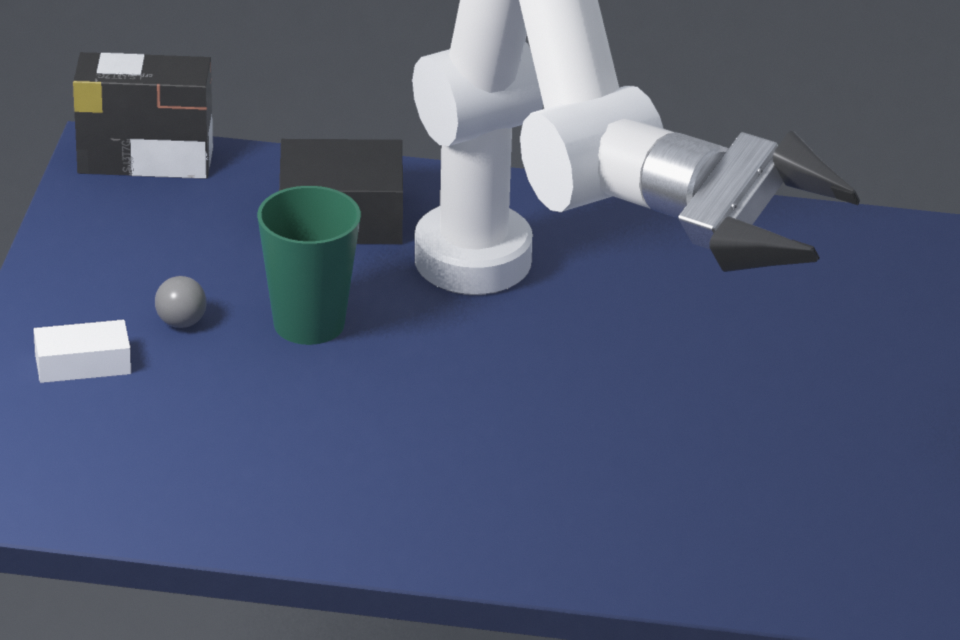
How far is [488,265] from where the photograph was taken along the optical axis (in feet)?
9.914

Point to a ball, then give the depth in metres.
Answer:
(180,302), 2.964 metres

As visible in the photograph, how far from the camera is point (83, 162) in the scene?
3167mm

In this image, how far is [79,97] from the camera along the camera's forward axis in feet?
10.261

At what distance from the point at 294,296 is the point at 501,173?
0.206m

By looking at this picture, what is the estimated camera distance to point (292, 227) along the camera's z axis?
298.2 cm

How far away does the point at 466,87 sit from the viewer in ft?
9.615

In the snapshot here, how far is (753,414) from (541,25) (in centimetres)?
40.6

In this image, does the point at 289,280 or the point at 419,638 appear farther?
the point at 419,638

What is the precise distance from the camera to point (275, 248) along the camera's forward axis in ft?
9.577

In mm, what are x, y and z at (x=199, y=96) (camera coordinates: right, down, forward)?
(-243, -193, 3123)

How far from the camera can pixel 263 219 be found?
2.946 metres

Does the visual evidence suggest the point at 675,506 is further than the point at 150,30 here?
No

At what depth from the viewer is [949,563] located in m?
2.770

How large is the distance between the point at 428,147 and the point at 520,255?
1.763 meters

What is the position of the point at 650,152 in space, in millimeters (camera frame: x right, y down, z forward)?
(123, -121, 2609)

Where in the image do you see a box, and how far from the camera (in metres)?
(353, 177), 3.082 metres

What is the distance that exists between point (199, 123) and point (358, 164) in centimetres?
15.0

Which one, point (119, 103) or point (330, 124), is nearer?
point (119, 103)
